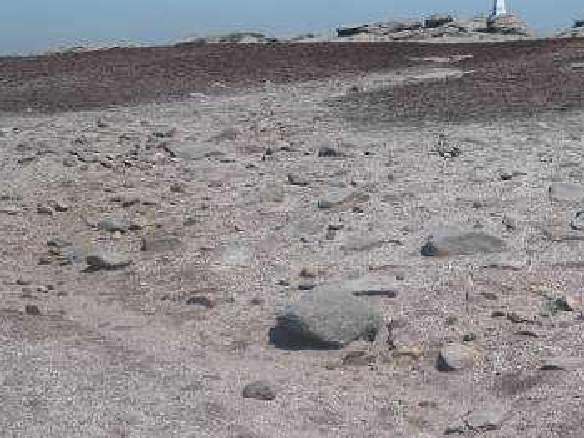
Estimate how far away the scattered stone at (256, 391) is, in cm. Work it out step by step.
Edges: (241, 389), (276, 393)
Real span ≈ 14.8 cm
Span in pixels = √((276 - 241)² + (393 - 389)²) = 35 px
Focal length ≈ 1040 px
Distance from the camera = focal length × real span / span in pixels = 1040 × 14.8 / 35 = 439.8 cm
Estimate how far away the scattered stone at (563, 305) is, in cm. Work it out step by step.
Edges: (550, 304), (580, 306)
Real span ≈ 14.7 cm
Span in pixels = √((580 - 550)² + (306 - 304)²) = 30 px
Distance from the camera = focal length × real span / span in pixels = 1040 × 14.7 / 30 = 509.6 cm
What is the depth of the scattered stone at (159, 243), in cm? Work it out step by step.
Edges: (140, 244), (183, 241)
Real span ≈ 27.6 cm
Span in pixels = √((183 - 140)² + (244 - 241)²) = 43 px
Distance from the camera = focal length × real span / span in pixels = 1040 × 27.6 / 43 = 667.5 cm
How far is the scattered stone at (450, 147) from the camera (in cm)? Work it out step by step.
Edges: (438, 136), (461, 154)
Real span ≈ 25.5 cm
Span in pixels = √((461 - 438)² + (154 - 136)²) = 29 px
Distance from the camera = focal length × real span / span in pixels = 1040 × 25.5 / 29 = 914.5 cm
